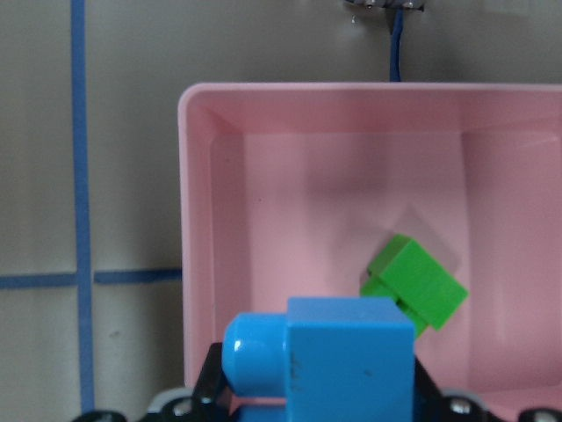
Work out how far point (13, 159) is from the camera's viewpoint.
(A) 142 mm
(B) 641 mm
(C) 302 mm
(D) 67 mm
C
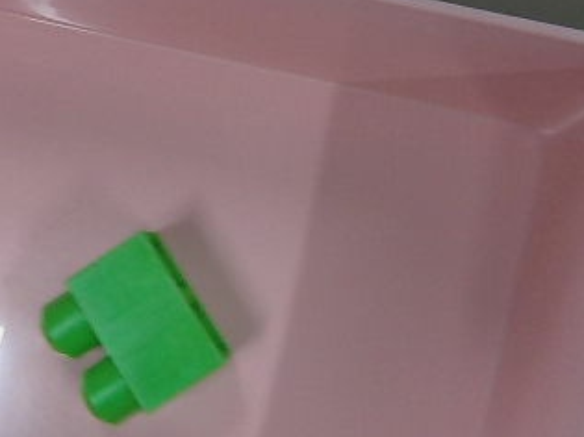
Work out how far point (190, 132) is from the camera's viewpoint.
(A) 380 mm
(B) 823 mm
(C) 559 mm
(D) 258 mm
A
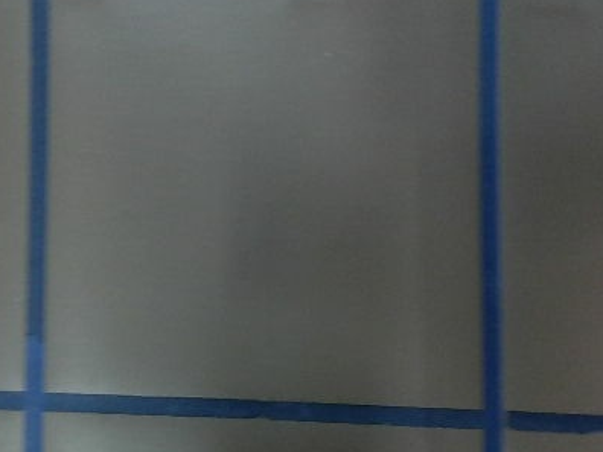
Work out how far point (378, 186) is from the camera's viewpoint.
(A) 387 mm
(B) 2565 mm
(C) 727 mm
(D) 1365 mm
A
